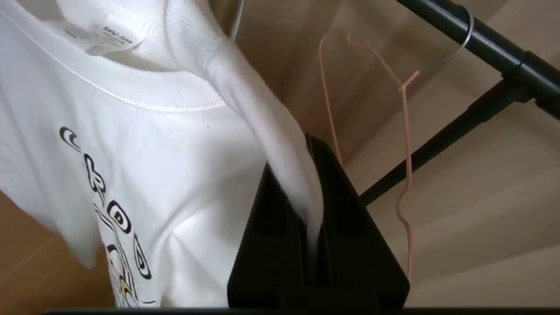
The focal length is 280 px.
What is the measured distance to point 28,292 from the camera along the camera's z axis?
0.92m

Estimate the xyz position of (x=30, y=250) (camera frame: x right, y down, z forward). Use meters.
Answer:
(-0.854, 0.322, 0.960)

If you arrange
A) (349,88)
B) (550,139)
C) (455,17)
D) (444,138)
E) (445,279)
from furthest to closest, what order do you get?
(445,279) > (349,88) > (550,139) > (444,138) > (455,17)

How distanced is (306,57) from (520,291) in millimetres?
699

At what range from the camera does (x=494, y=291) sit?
0.67 m

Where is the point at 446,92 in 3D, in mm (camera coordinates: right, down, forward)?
(286, -110, 477)

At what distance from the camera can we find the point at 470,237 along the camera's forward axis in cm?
62.9

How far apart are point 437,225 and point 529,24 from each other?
0.45 meters

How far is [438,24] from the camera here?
0.814 feet

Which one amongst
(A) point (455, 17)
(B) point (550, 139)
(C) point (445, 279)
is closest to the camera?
(A) point (455, 17)

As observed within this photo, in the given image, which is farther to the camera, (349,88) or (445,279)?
(445,279)

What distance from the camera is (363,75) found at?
541mm

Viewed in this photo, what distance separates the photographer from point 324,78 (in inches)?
23.07

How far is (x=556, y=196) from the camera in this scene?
0.47 metres

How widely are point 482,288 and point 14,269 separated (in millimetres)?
1394

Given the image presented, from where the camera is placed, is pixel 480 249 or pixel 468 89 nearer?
pixel 468 89

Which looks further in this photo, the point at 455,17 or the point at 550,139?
the point at 550,139

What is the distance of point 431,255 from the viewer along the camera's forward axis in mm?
736

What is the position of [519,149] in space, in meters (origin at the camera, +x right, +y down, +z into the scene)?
(0.399, -0.013, 0.462)

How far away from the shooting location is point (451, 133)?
12.13 inches

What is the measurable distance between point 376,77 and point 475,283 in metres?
0.58

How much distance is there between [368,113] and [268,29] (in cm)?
27.3

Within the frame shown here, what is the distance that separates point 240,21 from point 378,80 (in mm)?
324
